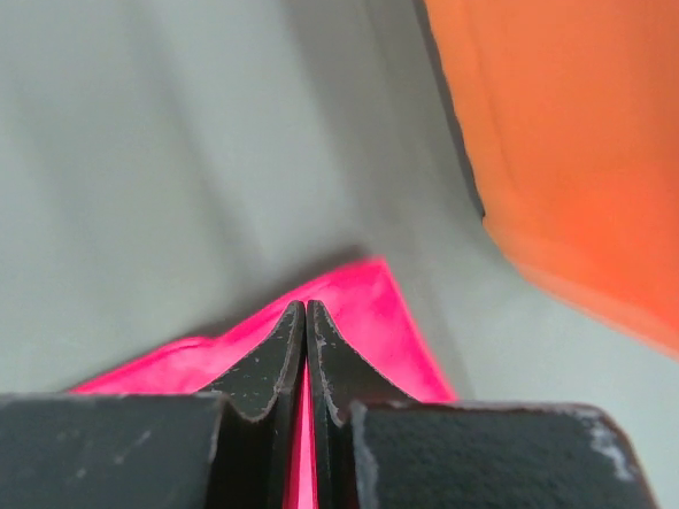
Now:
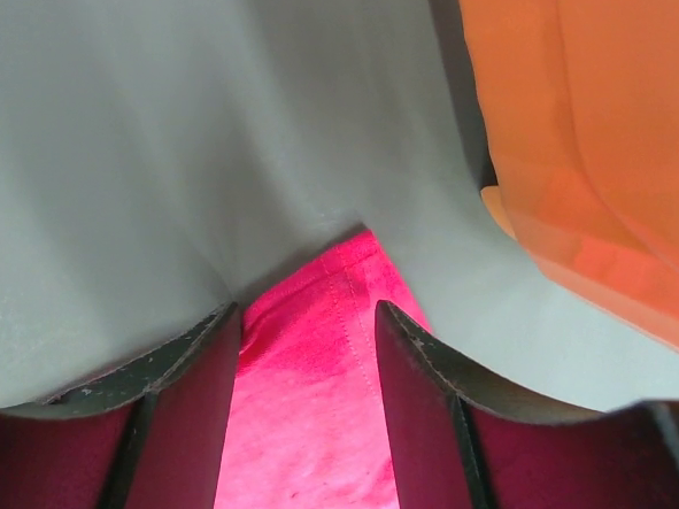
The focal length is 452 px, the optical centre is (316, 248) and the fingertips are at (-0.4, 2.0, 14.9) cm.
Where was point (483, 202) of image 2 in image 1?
[484, 229]
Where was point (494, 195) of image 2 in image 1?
[490, 222]
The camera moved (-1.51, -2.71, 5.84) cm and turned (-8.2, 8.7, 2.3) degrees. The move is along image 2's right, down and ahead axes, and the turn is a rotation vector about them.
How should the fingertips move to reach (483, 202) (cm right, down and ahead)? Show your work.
Same point in image 1: (484, 229)
Lens distortion: small
Corrected for the turn = (484, 229) rotated by (8.2, -8.7, -2.3) degrees = (409, 160)
Parallax in x = 409 − 483 = -74 px
Pixels from centre = 409 − 316 = 93 px
Depth = (focal length × move right − pixels from centre × move ahead) / parallax = (452 × (-1.51) − 93 × 5.84) / (-74) = (-682.52 − 543.12) / (-74) = -1225.64 / (-74) = 16.6 cm
Right of the camera = (x − centre x) × depth / focal length = (483 − 316) × 16.6 / 452 = 6.1 cm
Down from the camera = (y − centre y) × depth / focal length = (202 − 248) × 16.6 / 452 = -1.7 cm
From the fingertips = (right, down, depth) − fingertips = (6.1, -1.7, 16.6) − (-0.4, 2.0, 14.9) = (6.5, -3.7, 1.7) cm
Would closing now pinch that exact spot? no
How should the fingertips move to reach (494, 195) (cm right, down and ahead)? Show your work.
Same point in image 1: (490, 222)
Lens distortion: small
Corrected for the turn = (490, 222) rotated by (8.2, -8.7, -2.3) degrees = (415, 153)
Parallax in x = 415 − 494 = -79 px
Pixels from centre = 415 − 316 = 99 px
Depth = (focal length × move right − pixels from centre × move ahead) / parallax = (452 × (-1.51) − 99 × 5.84) / (-79) = (-682.52 − 578.16) / (-79) = -1260.68 / (-79) = 16.0 cm
Right of the camera = (x − centre x) × depth / focal length = (494 − 316) × 16.0 / 452 = 6.3 cm
Down from the camera = (y − centre y) × depth / focal length = (195 − 248) × 16.0 / 452 = -1.9 cm
From the fingertips = (right, down, depth) − fingertips = (6.3, -1.9, 16.0) − (-0.4, 2.0, 14.9) = (6.7, -3.9, 1.1) cm
Would closing now pinch that exact spot? no
